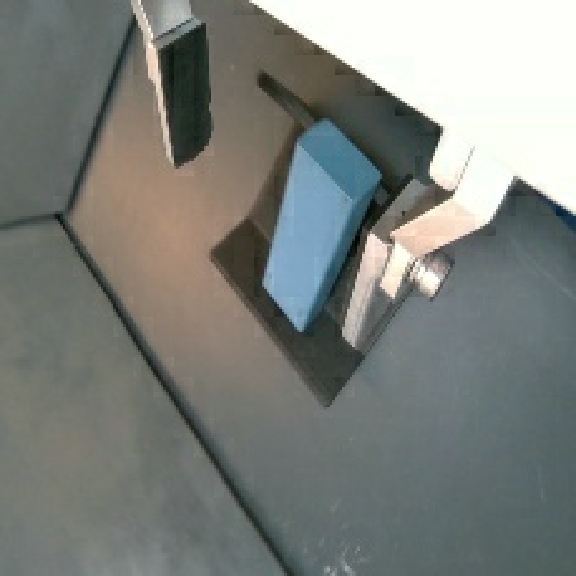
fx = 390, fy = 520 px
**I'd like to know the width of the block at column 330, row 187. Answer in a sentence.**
I'd estimate 43 millimetres.

